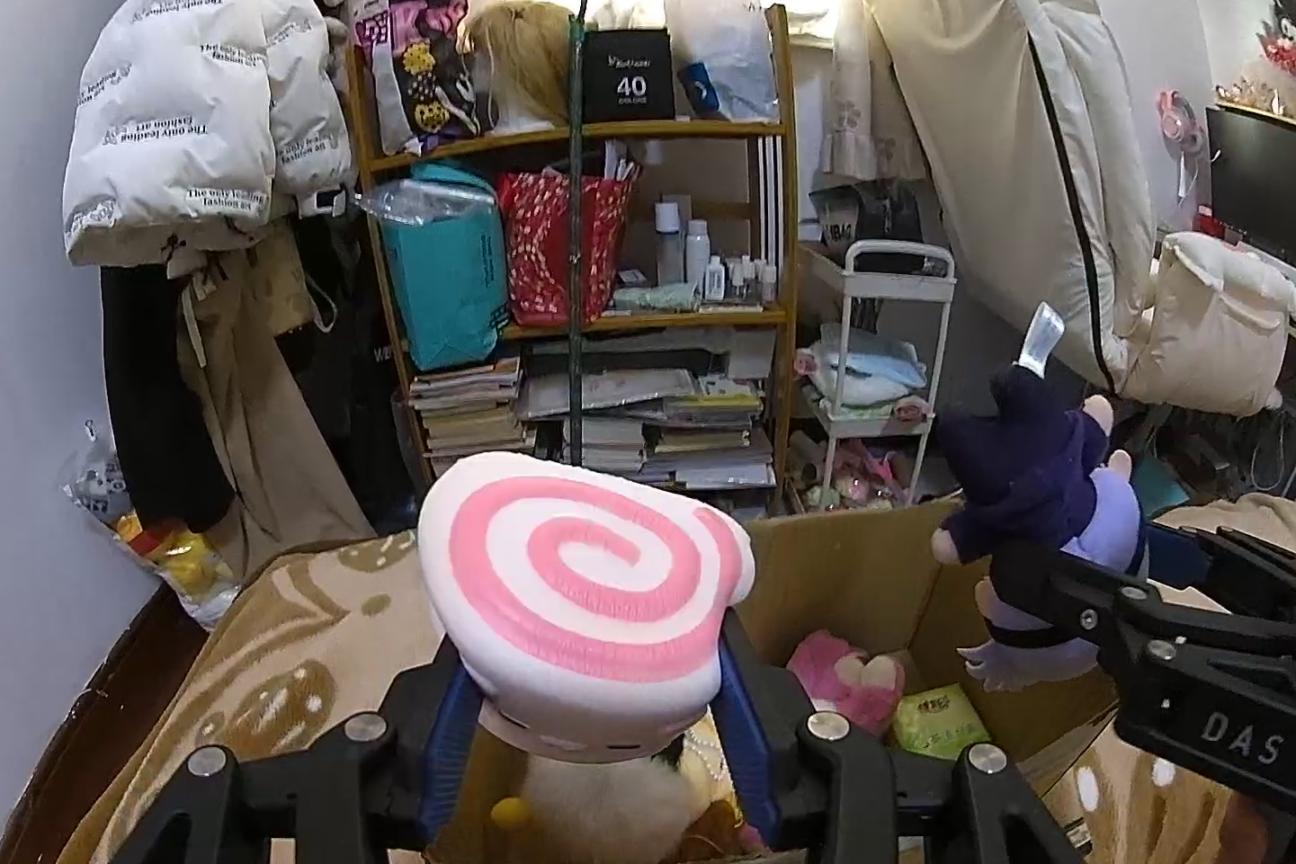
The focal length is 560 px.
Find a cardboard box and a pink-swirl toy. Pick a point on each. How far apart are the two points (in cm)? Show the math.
Cardboard box: at (855, 575), depth ≈ 25.2 cm
Pink-swirl toy: at (581, 592), depth ≈ 10.0 cm
Gap in the image plane ≈ 13.4 cm
Depth gap = 25.2 − 10.0 = 15.2 cm
Distance = √(gap in the image plane² + depth gap²) = √(13.4² + 15.2²) = 20.3 cm
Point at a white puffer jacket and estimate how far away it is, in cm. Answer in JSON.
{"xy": [206, 96], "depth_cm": 40.4}
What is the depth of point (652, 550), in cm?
11.1
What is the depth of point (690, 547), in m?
0.114
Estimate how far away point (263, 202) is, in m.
0.531
